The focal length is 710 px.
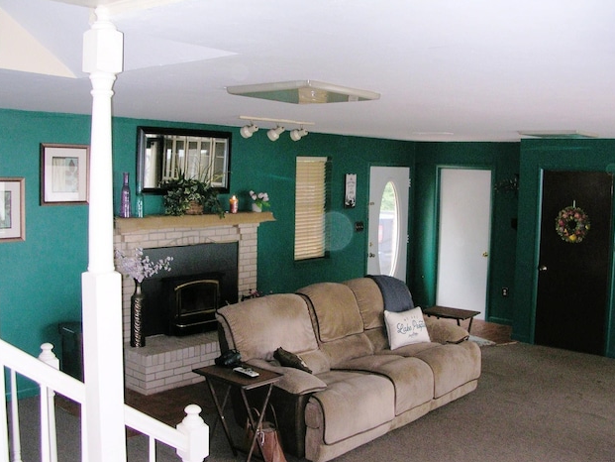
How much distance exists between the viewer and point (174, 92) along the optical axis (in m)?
3.75

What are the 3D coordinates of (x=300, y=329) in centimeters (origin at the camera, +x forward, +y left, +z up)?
(536, 5, -75)

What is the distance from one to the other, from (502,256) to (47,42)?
268 inches

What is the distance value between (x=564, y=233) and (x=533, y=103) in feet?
13.3

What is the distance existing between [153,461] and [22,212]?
3381 millimetres

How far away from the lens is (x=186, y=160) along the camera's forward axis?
21.2ft

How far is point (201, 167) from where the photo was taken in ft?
21.7

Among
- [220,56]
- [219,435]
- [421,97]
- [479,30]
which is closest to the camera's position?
[479,30]

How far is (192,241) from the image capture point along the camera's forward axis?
21.3 ft

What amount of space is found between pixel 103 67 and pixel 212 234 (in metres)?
4.76

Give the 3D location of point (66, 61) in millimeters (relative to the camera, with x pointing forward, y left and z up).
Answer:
(2945, 1003, 704)

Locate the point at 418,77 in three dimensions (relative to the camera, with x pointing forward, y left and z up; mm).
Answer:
(2866, -451, 622)

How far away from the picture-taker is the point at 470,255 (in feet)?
29.2

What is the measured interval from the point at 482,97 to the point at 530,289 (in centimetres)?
465

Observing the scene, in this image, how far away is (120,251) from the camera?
5.90 m

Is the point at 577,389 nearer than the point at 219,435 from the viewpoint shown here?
No

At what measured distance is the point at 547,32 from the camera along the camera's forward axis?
187 centimetres

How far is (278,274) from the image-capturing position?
7.53 metres

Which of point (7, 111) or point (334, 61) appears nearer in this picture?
point (334, 61)

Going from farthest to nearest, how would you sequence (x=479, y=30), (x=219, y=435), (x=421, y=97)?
(x=219, y=435) → (x=421, y=97) → (x=479, y=30)

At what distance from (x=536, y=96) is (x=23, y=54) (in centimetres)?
230

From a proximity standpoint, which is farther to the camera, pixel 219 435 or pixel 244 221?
pixel 244 221

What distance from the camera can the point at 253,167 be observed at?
7.15 meters
